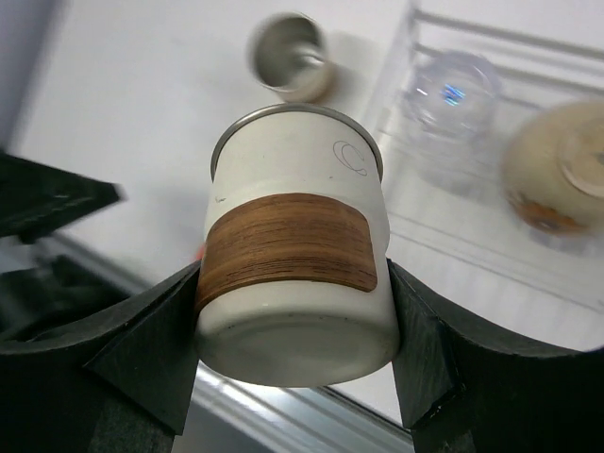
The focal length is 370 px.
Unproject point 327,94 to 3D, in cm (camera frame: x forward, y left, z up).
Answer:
(43.1, -2.0, 15.1)

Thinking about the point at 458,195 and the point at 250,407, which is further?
the point at 250,407

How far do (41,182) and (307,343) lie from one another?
22.6 centimetres

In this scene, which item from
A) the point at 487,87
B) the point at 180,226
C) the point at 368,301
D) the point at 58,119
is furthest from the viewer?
the point at 58,119

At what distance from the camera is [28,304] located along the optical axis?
38.1cm

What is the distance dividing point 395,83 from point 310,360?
367mm

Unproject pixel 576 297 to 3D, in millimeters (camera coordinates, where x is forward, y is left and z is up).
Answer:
(356, -259, -71)

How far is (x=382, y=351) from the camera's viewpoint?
115 millimetres

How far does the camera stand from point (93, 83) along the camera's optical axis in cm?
53.1

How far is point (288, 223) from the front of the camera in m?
0.110

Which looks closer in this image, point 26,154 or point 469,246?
point 469,246

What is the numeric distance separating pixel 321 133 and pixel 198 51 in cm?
42.2

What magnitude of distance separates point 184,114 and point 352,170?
415mm

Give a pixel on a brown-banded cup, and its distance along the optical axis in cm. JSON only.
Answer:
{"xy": [293, 245], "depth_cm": 10.5}

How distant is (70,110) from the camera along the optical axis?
54.2 cm

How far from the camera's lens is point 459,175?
1.279 feet

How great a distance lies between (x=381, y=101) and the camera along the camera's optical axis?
0.415 m

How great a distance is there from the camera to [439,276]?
392 millimetres
